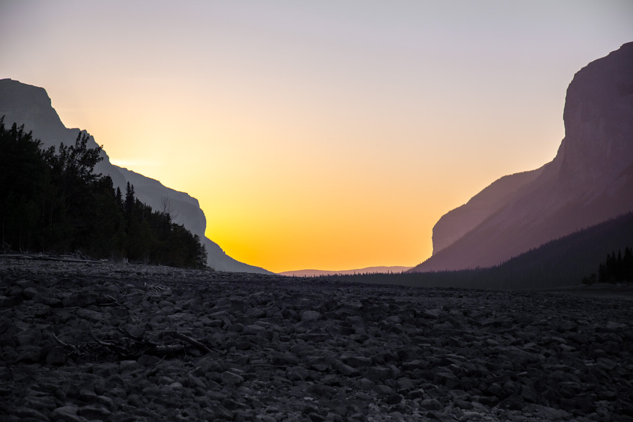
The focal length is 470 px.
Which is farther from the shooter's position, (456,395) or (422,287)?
(422,287)

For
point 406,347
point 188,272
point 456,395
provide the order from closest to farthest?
point 456,395
point 406,347
point 188,272

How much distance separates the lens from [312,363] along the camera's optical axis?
26.7 feet

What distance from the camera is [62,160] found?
5208cm

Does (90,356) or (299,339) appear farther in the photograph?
(299,339)

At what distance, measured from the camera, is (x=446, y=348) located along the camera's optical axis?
952cm

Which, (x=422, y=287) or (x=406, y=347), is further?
(x=422, y=287)

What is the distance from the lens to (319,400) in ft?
22.4

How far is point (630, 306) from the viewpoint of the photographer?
19.4 metres

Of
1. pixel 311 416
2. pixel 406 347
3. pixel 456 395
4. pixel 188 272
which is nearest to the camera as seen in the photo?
pixel 311 416

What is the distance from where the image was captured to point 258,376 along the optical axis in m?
7.50

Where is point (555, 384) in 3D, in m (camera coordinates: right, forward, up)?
(4.20, 8.20, -3.05)

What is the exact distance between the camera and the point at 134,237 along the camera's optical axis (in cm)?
4912

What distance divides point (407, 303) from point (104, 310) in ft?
28.7

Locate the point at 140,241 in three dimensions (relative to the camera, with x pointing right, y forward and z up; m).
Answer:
(-18.58, 49.25, -3.26)

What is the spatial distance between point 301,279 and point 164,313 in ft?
69.4

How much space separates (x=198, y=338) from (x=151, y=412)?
316 centimetres

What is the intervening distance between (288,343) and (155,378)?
114 inches

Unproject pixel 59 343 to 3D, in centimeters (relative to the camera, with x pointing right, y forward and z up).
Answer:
(-428, 777, -220)

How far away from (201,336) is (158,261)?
5131 cm

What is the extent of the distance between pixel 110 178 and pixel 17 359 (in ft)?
216

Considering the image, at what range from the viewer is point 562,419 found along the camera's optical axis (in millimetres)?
7081

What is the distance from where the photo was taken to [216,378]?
284 inches
